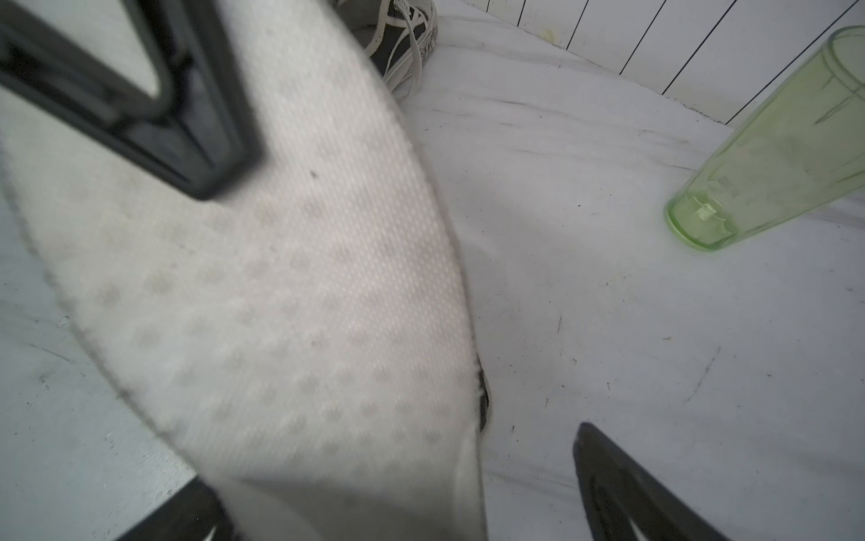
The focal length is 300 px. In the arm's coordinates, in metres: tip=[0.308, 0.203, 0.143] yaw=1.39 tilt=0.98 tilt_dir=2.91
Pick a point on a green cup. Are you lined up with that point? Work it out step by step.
Green cup: at (779, 145)
Where the gripper would land if lowered vertically: (406, 448)
Gap right in the picture ≈ 0.231 m
Gap up in the picture ≈ 0.162 m
Picture right, in the arm's axes = (cos(yaw), sin(yaw)) = (cos(1.39), sin(1.39)) = (0.180, 0.984)
Picture up, in the arm's axes = (-sin(yaw), cos(yaw)) = (-0.984, 0.180)
Move = gap right × picture right + gap up × picture up = 0.231 × (0.180, 0.984) + 0.162 × (-0.984, 0.180) = (-0.118, 0.256) m
Target = tip + move = (0.308, 0.203) + (-0.118, 0.256) = (0.190, 0.459) m
Distance to move = √((-0.118)² + 0.256²) = 0.282 m
Lined up (within 0.02 m)? 0.282 ≥ 0.02, so no
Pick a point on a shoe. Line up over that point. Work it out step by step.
Shoe: at (394, 27)
Where the gripper would land if lowered vertically: (406, 448)
Gap right in the picture ≈ -0.027 m
Gap up in the picture ≈ 0.343 m
Picture right, in the arm's axes = (cos(yaw), sin(yaw)) = (cos(1.39), sin(1.39)) = (0.180, 0.984)
Picture up, in the arm's axes = (-sin(yaw), cos(yaw)) = (-0.984, 0.180)
Move = gap right × picture right + gap up × picture up = -0.027 × (0.180, 0.984) + 0.343 × (-0.984, 0.180) = (-0.342, 0.035) m
Target = tip + move = (0.308, 0.203) + (-0.342, 0.035) = (-0.034, 0.238) m
Distance to move = √((-0.342)² + 0.035²) = 0.344 m
Already lined up (within 0.02 m)? 0.344 ≥ 0.02, so no
